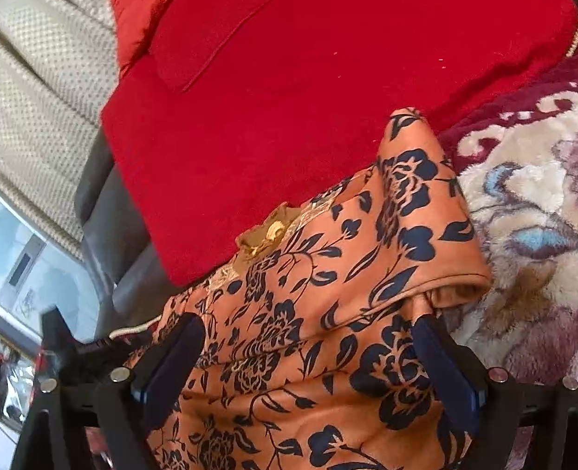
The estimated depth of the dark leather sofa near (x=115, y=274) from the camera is 34.3 inches.
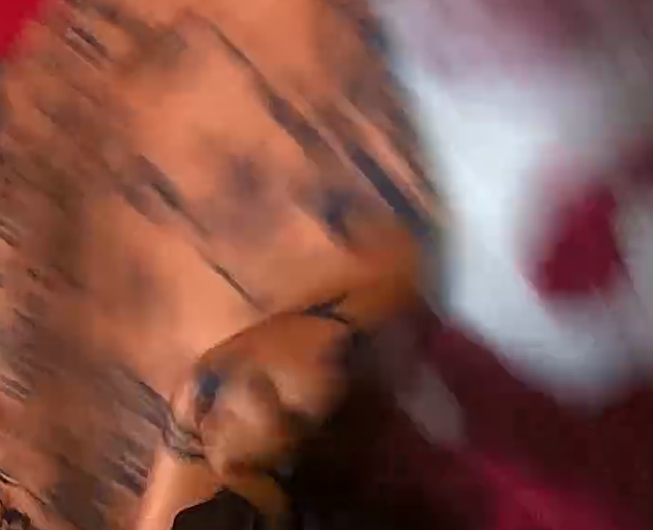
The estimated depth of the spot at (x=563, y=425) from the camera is 4.3 inches.
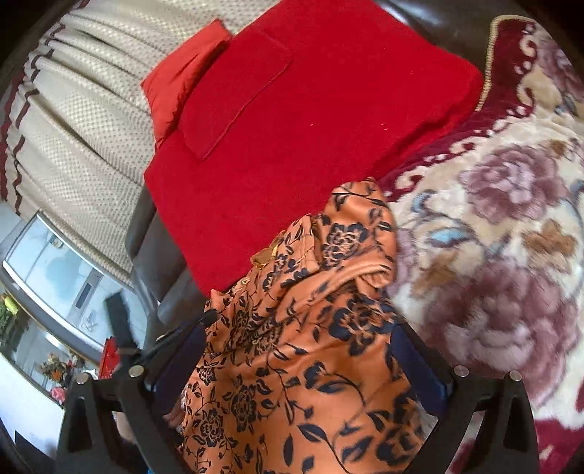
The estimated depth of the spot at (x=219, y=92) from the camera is 17.7 inches.
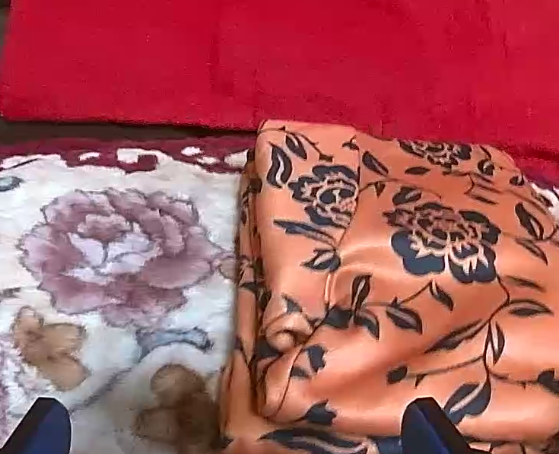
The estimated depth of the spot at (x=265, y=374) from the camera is 8.1 inches.
